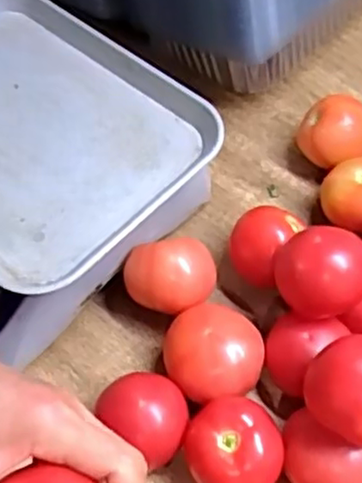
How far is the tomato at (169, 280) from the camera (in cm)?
51.5
